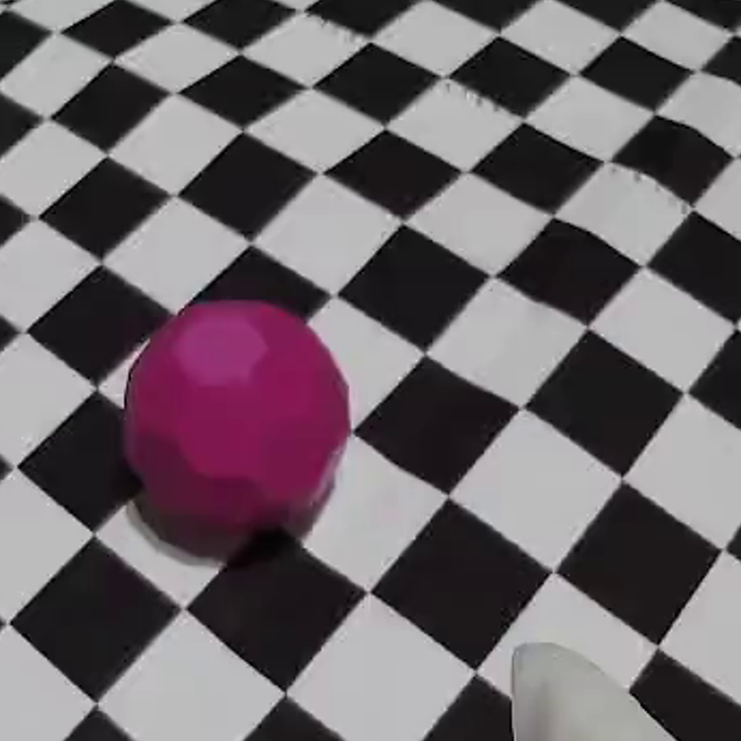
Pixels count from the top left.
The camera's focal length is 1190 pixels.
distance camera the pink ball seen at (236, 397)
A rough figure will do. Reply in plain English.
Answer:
Its depth is about 6 inches.
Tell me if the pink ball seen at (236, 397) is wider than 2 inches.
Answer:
No
